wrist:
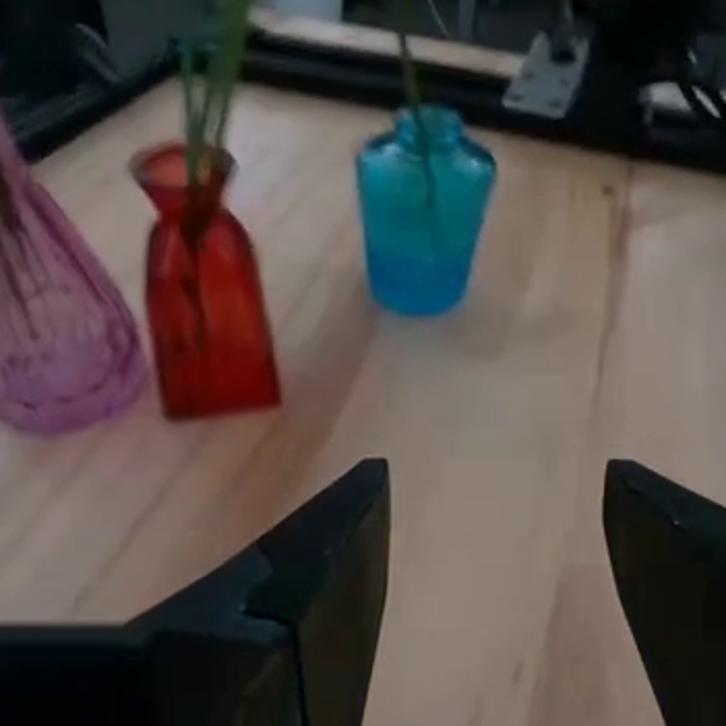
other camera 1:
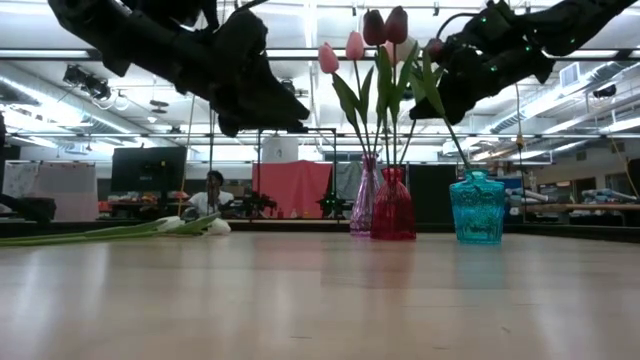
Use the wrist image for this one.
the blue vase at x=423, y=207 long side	10.3 cm
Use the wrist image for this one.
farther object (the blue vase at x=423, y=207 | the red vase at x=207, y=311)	The blue vase
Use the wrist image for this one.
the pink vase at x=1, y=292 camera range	24.7 cm
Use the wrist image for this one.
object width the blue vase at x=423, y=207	6.2 cm
